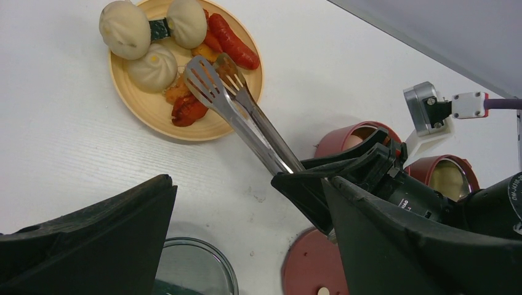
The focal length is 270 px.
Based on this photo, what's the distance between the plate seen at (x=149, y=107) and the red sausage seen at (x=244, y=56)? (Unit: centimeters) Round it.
14 centimeters
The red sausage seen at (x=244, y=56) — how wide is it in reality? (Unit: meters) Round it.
0.03 meters
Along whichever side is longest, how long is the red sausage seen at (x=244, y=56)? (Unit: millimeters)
92 millimeters
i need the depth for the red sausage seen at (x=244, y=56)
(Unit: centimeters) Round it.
37 centimeters
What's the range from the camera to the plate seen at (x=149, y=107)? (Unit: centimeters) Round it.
34 centimeters
